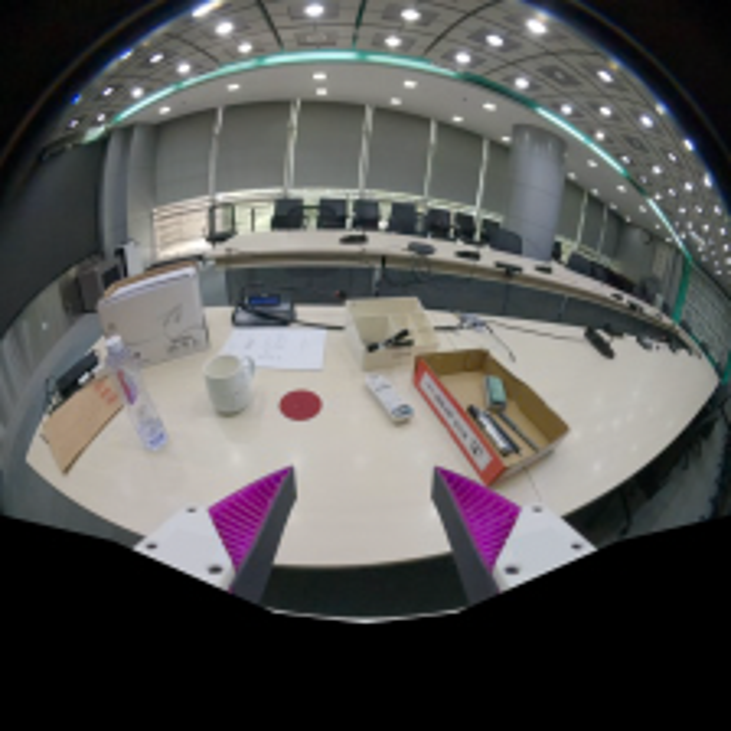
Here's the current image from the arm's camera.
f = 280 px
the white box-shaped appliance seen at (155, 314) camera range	22.6 in
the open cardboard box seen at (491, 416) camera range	24.0 in
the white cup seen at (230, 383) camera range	19.5 in
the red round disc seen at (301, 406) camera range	23.2 in
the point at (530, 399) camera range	23.6 in
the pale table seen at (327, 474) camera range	18.1 in
